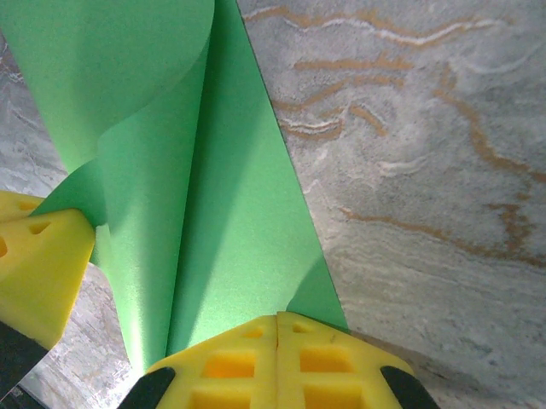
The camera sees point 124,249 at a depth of 10 cm.
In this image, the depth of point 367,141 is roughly 6 cm.
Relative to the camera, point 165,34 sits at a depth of 8 cm.
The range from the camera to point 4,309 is 8 cm.
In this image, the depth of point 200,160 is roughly 9 cm.
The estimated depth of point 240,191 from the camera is 9 cm.
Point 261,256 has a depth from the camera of 9 cm.
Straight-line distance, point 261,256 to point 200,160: 3 cm.
